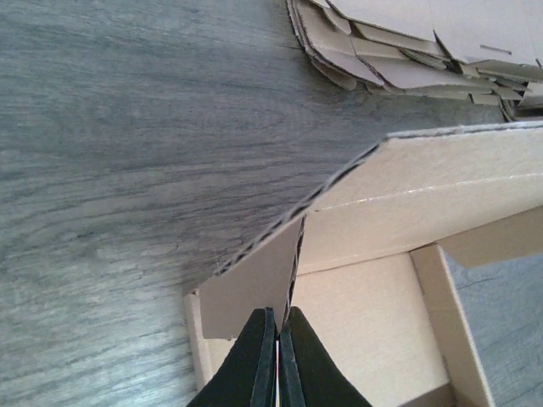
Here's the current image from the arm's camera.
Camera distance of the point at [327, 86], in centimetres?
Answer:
approx. 30.4 cm
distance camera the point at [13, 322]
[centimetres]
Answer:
approx. 17.0 cm
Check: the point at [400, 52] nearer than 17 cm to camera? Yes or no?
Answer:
no
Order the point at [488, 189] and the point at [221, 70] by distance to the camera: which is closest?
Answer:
the point at [488, 189]
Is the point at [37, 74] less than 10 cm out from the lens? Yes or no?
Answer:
no
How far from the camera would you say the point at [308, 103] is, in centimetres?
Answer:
approx. 28.9 cm
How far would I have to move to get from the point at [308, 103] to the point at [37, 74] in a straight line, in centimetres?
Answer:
approx. 19.5 cm
